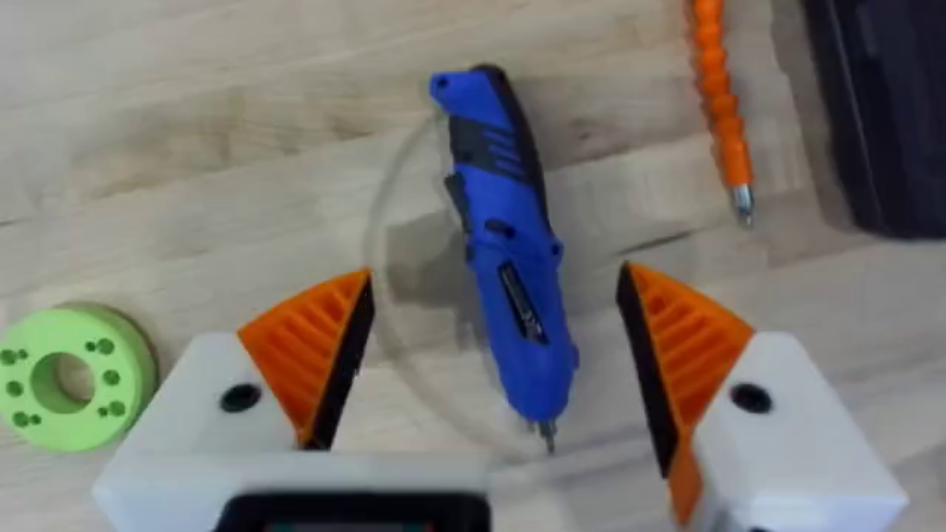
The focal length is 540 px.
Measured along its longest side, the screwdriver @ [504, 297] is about 20.5 cm.
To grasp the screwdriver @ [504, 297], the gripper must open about 5.4 cm.
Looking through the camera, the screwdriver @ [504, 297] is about 30.4 cm away.
